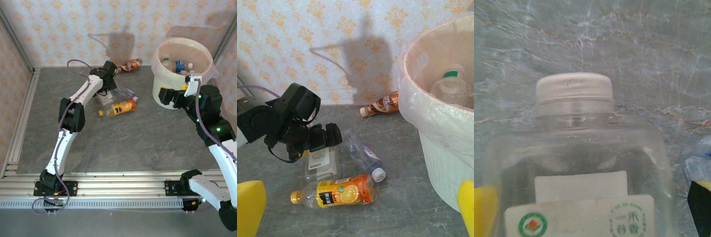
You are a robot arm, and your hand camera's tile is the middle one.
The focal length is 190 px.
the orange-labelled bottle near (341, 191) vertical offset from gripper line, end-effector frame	down 26.5 cm
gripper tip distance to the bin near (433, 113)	15.0 cm
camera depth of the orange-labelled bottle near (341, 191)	42.9 cm
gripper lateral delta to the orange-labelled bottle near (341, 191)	left 4.4 cm
